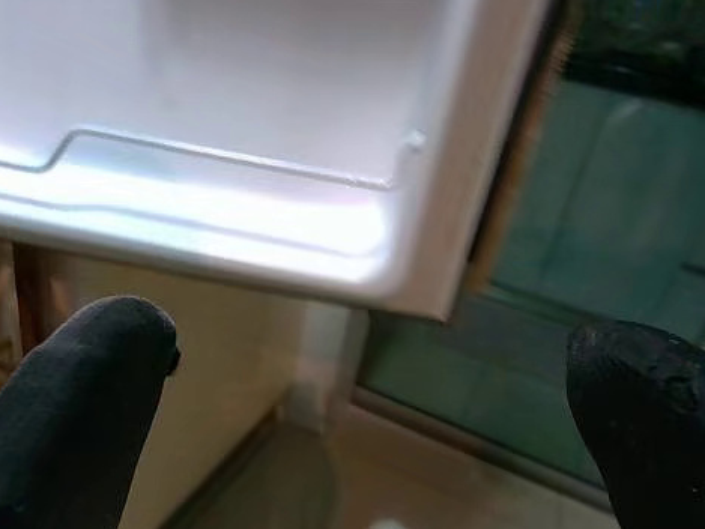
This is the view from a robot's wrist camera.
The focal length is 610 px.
Operator: What is the distance between the camera and pixel (329, 83)?
Options: 10.9cm | 18.2cm | 30.6cm | 51.3cm
Robot: 30.6cm
Operator: What is the distance between the camera and pixel (38, 238)?
Options: 31.9cm | 143.2cm | 15.1cm | 67.6cm
Robot: 31.9cm
Operator: What is the distance between the camera and pixel (355, 388)?
Options: 251.4cm | 129.1cm | 953.3cm | 489.6cm
Robot: 129.1cm
